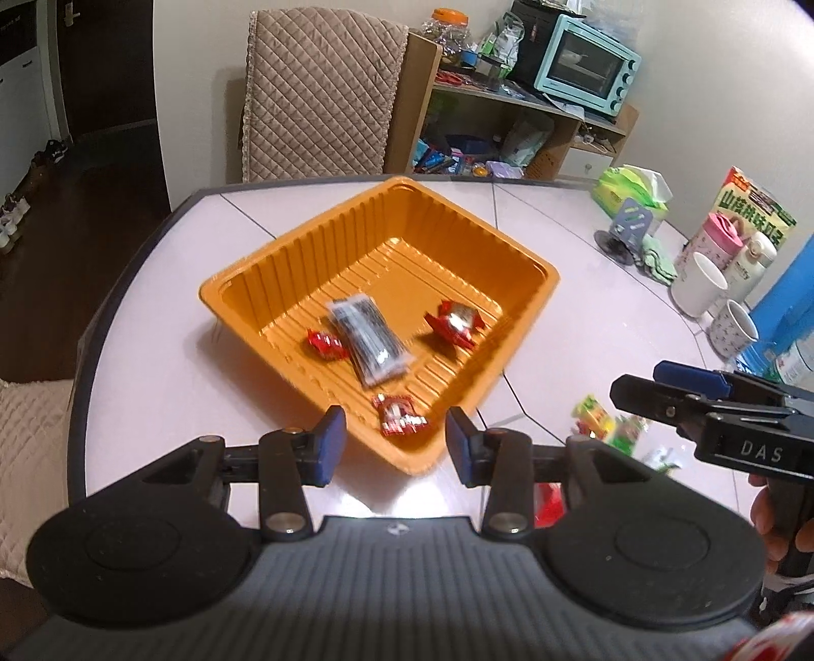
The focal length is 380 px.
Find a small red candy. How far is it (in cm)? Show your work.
Position in the image: (329, 347)
Opposite edges: (314, 330), (339, 359)
Size in pixels = √((339 - 314)² + (359 - 330)²) = 38 px
Real size ≈ 3.3 cm
Depth = focal length · real size / size in pixels = 380 · 3.3 / 38 = 33.0 cm
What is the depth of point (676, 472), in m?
0.318
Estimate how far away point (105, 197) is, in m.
1.490
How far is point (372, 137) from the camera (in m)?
1.048
